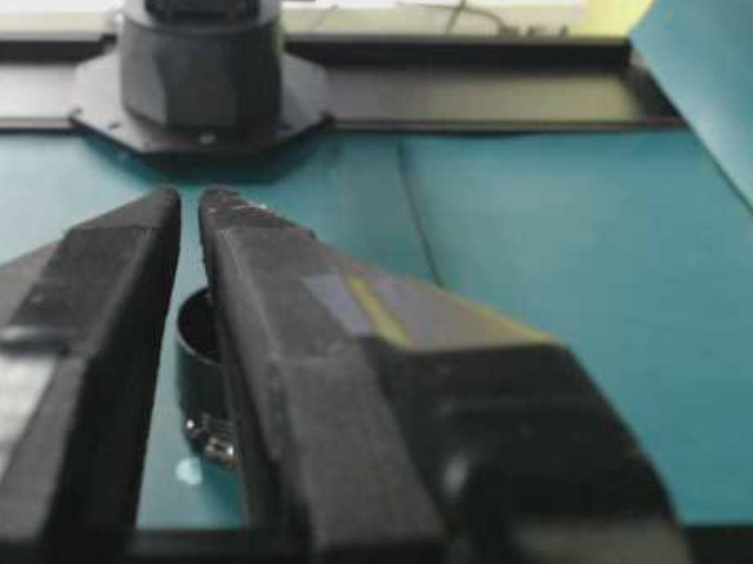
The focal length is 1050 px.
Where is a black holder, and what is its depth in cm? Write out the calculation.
Location: (204, 372)
Endpoints: (187, 298), (212, 461)
Apparent size = √((212 − 187)² + (461 − 298)²) = 165 px
Actual size ≈ 8.0 cm
Distance from the camera = focal length × actual size ÷ apparent size = 1050 × 8.0 ÷ 165 = 50.9 cm
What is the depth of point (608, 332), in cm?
61.3
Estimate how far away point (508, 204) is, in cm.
74.5
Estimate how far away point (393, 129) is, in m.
0.843
